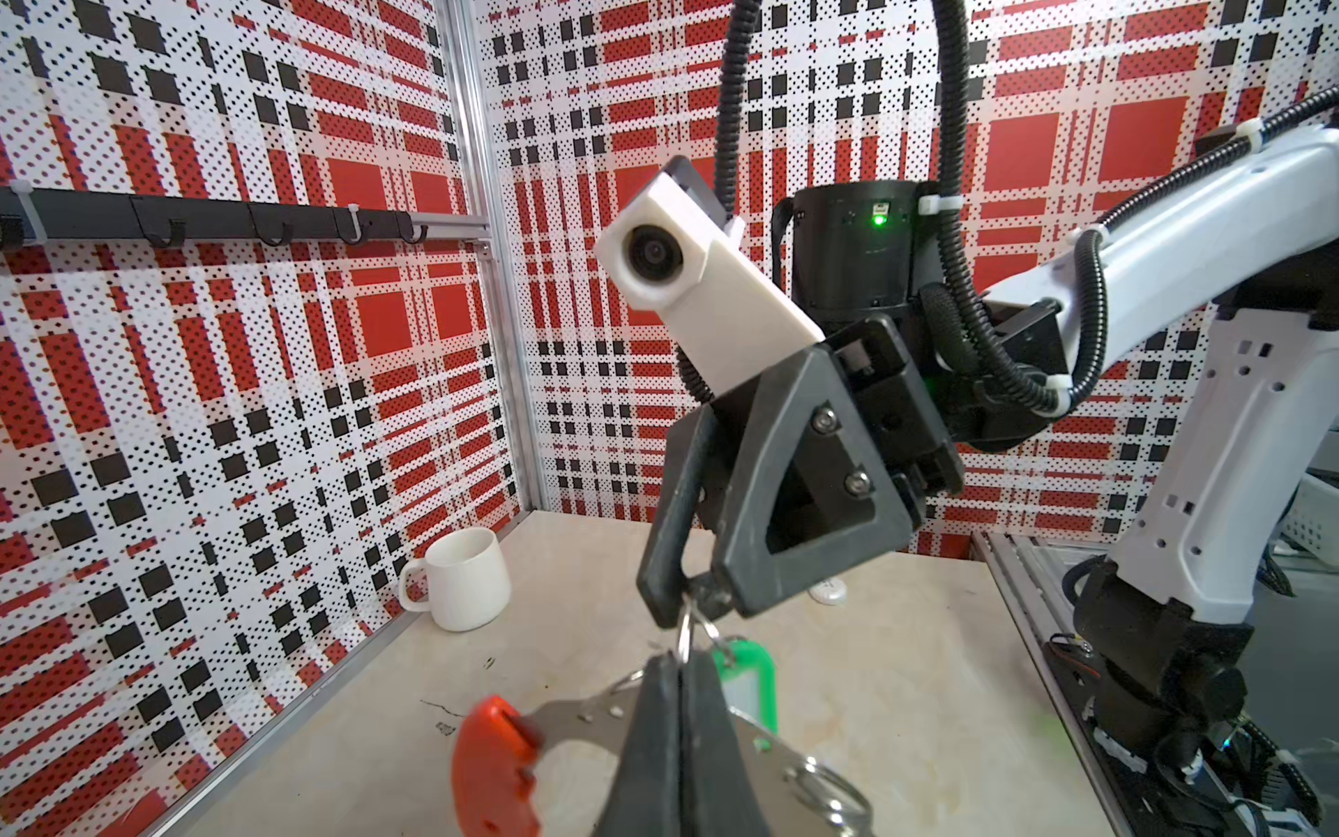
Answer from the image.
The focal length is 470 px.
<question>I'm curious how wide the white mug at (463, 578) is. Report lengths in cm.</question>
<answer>14.2 cm</answer>
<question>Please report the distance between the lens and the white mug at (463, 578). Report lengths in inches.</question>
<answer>21.8 in</answer>
